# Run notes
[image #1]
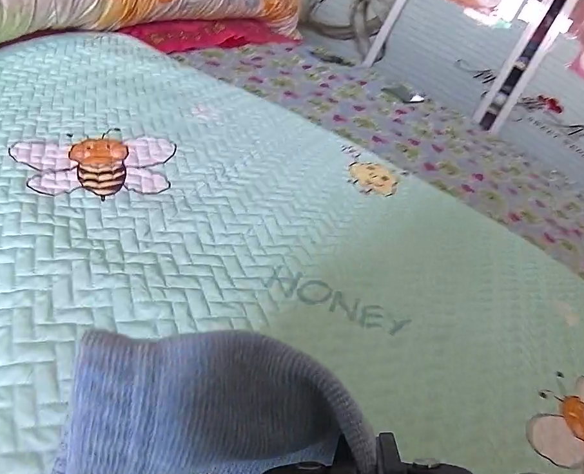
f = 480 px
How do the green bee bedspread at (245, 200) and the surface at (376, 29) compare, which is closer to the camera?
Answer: green bee bedspread at (245, 200)
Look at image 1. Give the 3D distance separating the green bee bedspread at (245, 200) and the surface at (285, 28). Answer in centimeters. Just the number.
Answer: 101.0
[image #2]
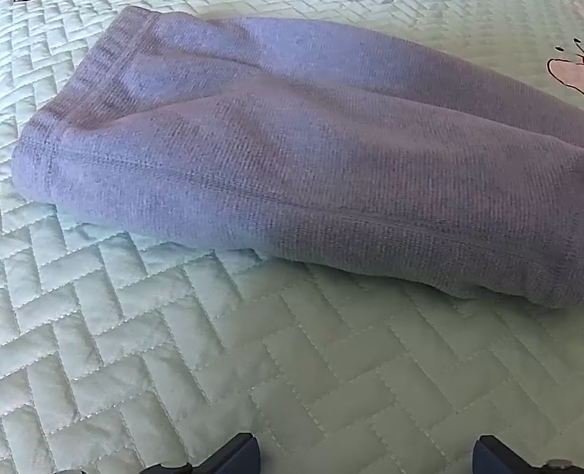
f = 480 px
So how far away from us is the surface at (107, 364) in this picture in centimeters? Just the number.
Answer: 16.4
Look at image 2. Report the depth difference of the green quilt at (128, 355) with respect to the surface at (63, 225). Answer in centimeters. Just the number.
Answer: -4.0
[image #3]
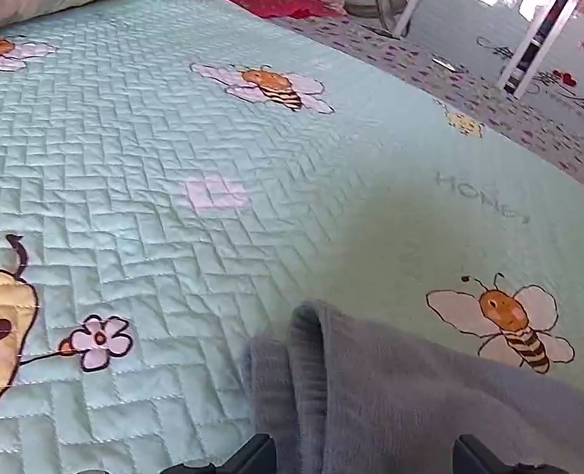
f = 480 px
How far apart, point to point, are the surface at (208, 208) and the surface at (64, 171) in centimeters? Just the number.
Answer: 10.6
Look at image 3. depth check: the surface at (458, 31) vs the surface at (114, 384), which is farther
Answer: surface at (458, 31)
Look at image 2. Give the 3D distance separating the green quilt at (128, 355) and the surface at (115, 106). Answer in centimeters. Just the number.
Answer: 11.4
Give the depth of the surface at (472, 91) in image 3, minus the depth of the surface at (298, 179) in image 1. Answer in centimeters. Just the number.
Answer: 56.3
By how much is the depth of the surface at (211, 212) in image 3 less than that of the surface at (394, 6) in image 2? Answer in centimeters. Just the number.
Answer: 6.1
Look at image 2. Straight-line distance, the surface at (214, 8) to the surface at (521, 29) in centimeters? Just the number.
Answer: 27.8
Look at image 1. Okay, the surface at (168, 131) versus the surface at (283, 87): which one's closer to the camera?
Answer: surface at (168, 131)
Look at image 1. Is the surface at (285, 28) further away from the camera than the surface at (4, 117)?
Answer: yes
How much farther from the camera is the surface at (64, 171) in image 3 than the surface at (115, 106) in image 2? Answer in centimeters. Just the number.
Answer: 9.5
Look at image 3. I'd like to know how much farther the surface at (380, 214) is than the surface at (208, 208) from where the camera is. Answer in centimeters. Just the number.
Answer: 7.2
